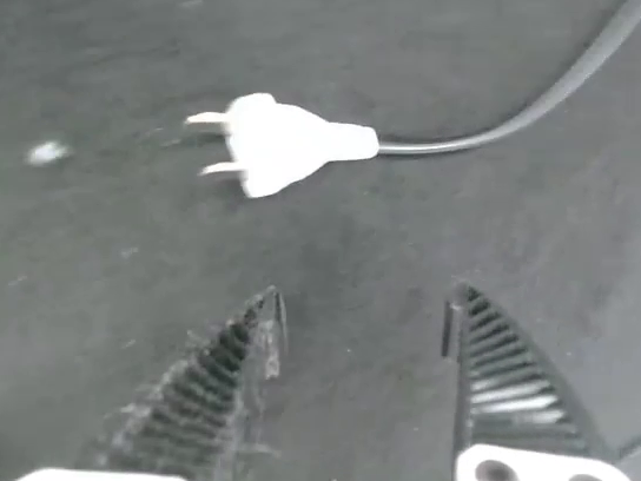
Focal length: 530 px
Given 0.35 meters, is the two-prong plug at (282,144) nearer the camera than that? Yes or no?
Yes
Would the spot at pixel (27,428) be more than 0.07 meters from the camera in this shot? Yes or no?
Yes
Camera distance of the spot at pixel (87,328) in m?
0.147
